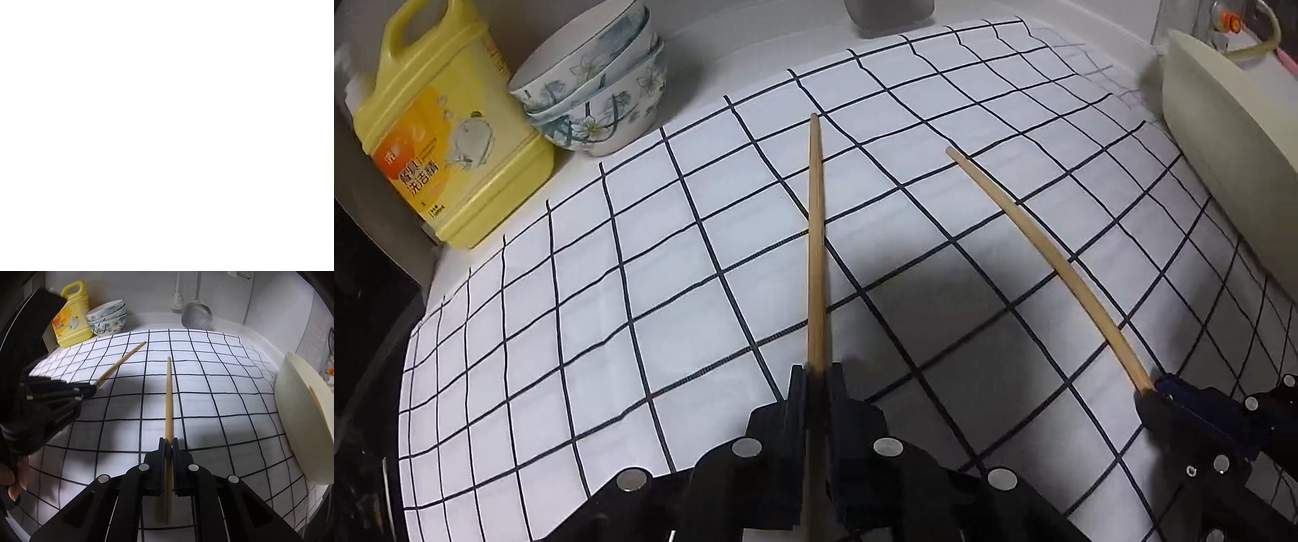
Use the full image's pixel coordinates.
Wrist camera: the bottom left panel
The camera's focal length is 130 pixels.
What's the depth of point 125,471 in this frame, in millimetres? ~110 mm.
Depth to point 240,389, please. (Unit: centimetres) ~17.8 cm.
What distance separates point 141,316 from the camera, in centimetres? ~32.8 cm.
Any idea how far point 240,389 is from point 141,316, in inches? ~14.9 in.
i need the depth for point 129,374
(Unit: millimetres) ~190 mm.
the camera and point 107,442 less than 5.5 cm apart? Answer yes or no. No.
